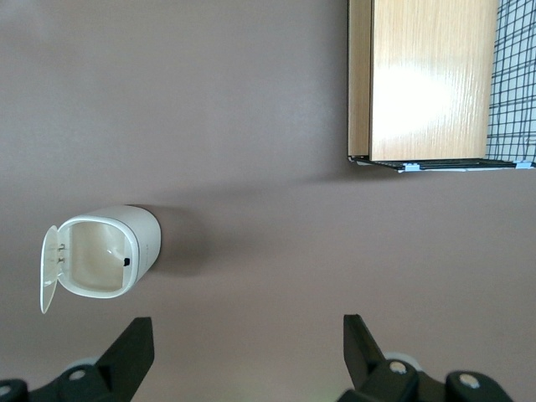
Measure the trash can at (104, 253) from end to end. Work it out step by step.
Physical span: about 19.3 cm
Edges: (41, 267), (160, 241)
Span in the image = sqrt((160 - 41)^2 + (267 - 241)^2) = 122 px
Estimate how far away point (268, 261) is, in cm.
62.9
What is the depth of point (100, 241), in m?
0.611
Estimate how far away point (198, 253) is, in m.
0.629
